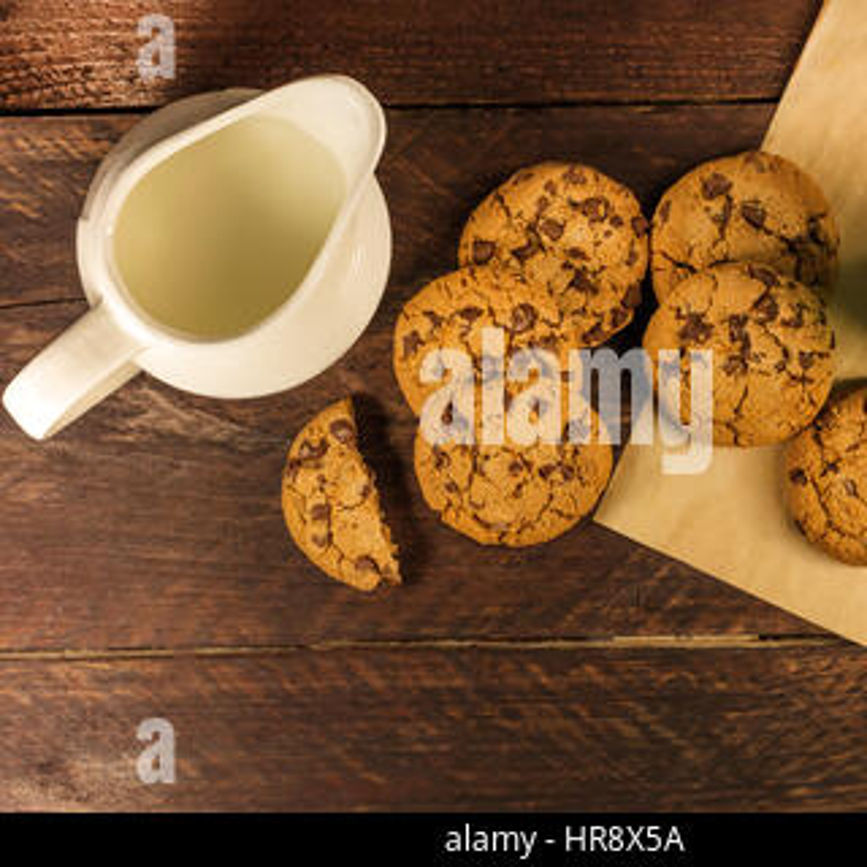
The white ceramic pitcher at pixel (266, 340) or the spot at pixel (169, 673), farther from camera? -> the spot at pixel (169, 673)
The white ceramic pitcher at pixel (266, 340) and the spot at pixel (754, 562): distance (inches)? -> 8.0 in
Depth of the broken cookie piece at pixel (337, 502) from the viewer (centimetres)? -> 48.3 cm
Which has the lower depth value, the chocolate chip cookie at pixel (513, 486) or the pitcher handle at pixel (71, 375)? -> the pitcher handle
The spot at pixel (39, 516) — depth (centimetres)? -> 51.8 cm
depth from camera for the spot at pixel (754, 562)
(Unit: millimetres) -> 504 mm
